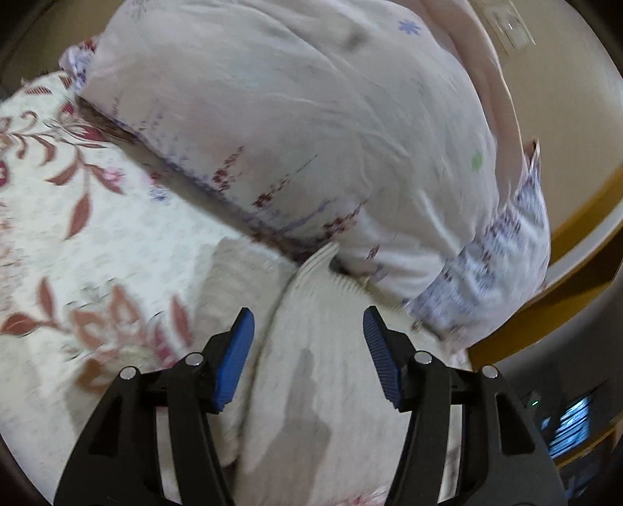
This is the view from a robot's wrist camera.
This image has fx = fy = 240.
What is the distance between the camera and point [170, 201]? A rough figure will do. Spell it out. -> seventeen centimetres
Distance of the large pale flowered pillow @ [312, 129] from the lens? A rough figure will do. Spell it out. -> fourteen centimetres
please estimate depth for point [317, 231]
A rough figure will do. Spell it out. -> twenty-one centimetres
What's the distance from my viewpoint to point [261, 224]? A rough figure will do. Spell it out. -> twenty-two centimetres
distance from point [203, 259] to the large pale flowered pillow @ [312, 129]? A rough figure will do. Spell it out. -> twelve centimetres
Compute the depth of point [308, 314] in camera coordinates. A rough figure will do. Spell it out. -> twenty-one centimetres
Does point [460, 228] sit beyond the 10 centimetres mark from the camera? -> yes
